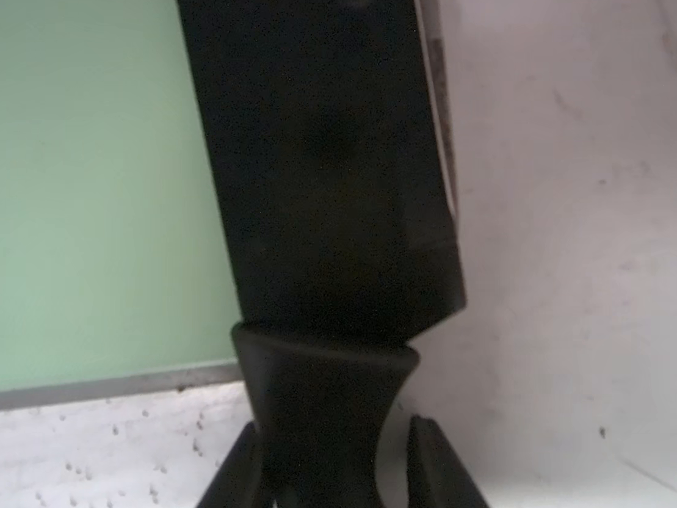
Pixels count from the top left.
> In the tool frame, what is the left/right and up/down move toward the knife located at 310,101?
Left by 0.6 centimetres, then up by 7.1 centimetres
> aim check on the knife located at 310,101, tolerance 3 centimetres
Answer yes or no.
No
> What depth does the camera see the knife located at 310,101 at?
7.7 centimetres
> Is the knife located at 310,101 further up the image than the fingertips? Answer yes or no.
Yes
